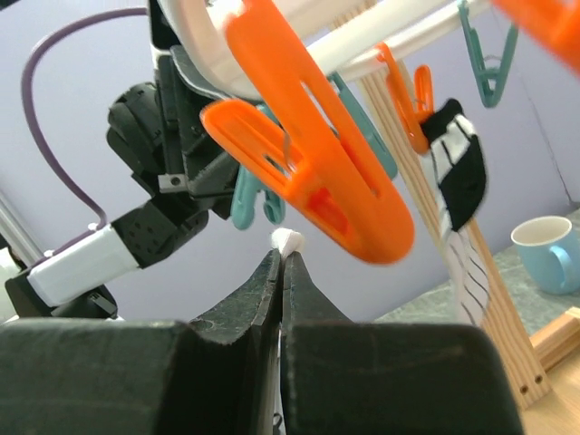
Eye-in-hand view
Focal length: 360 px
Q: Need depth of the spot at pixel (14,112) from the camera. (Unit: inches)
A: About 27.1 inches
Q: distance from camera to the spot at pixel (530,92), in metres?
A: About 0.715 metres
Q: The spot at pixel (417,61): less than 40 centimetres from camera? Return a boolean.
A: False
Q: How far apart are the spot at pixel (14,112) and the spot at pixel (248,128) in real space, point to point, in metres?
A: About 0.817 metres
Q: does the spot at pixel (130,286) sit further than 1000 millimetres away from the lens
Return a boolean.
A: False
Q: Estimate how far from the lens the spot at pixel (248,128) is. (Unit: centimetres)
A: About 10.1 centimetres
